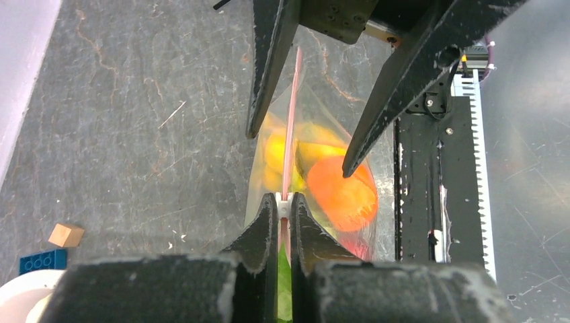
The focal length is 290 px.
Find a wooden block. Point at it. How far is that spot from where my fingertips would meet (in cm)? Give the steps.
Where the fingertips would meet: pixel (285, 198), depth: about 14.9 cm
Wooden block: pixel (66, 235), depth: about 46.1 cm
Ahead = object depth - fingertip depth = 46.1 - 14.9 = 31.2 cm
Right of the fingertips: about -35.6 cm
Down from the fingertips: about 9.9 cm
Total distance = sqrt(ahead^2 + right^2 + down^2) = sqrt(31.2^2 + (-35.6)^2 + 9.9^2) = 48.4 cm
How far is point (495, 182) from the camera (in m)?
0.43
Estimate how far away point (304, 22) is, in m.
0.18
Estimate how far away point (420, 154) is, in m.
0.46
